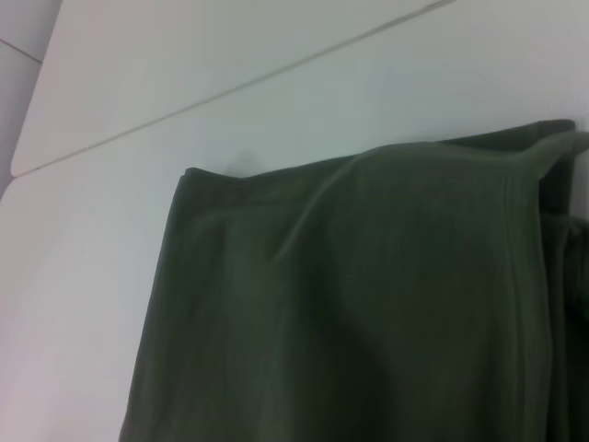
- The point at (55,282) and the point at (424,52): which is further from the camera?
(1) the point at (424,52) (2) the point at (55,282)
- (2)
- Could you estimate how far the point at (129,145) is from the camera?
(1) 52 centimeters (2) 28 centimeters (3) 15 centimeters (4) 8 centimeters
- (1)
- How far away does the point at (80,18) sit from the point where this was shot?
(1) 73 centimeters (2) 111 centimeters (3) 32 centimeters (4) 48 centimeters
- (1)
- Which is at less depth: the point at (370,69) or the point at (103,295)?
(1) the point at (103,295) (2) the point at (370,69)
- (2)
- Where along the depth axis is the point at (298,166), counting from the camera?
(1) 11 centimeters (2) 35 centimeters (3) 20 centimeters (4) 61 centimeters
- (2)
